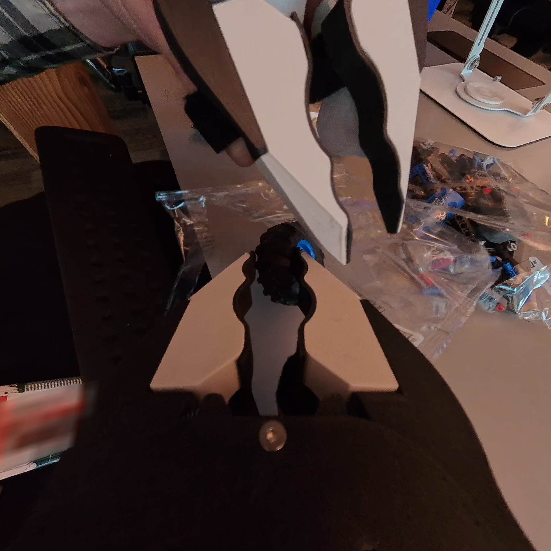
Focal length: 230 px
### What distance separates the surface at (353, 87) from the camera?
Maybe 97 mm.

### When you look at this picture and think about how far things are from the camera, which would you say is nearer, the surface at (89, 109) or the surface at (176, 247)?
Pretty sure it's the surface at (176, 247).

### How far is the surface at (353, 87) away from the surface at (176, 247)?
I get 175 mm.

